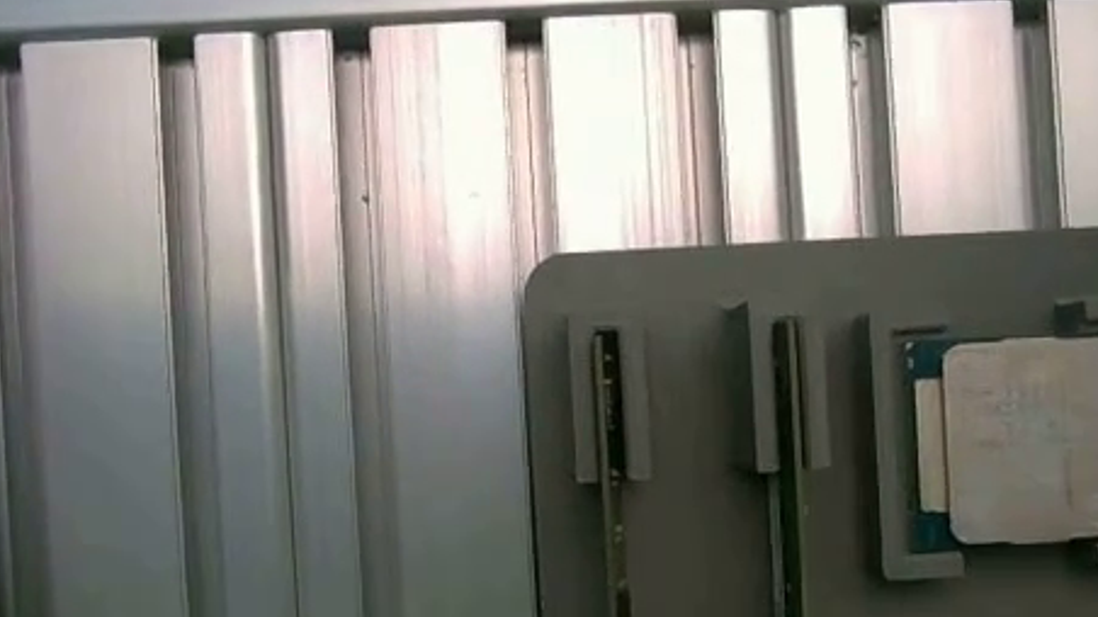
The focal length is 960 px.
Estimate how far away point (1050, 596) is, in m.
0.214
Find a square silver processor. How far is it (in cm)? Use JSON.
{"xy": [1028, 423], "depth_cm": 20.1}
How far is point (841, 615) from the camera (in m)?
0.213
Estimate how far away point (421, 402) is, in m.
0.220
